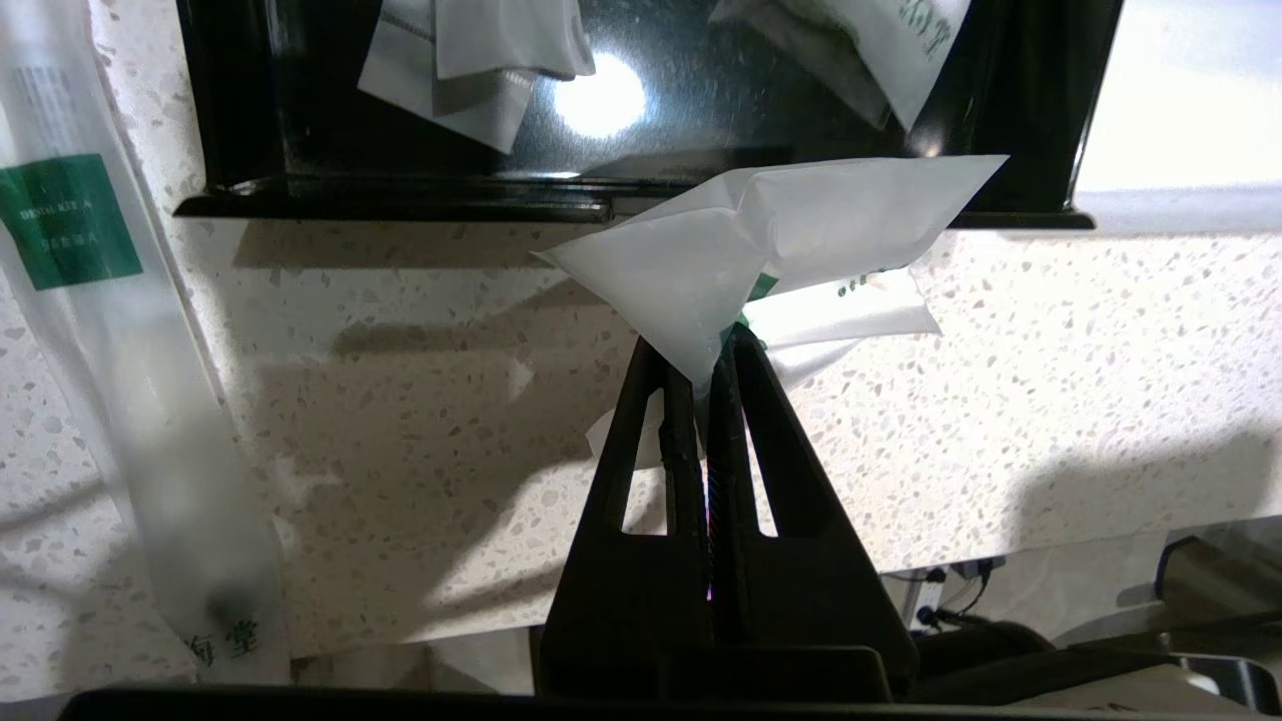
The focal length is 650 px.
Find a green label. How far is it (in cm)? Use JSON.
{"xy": [60, 211], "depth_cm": 15.1}
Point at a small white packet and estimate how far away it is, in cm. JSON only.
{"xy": [496, 33], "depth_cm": 14.4}
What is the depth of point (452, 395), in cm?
19.6
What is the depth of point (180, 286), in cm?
17.1
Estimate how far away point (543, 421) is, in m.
0.205
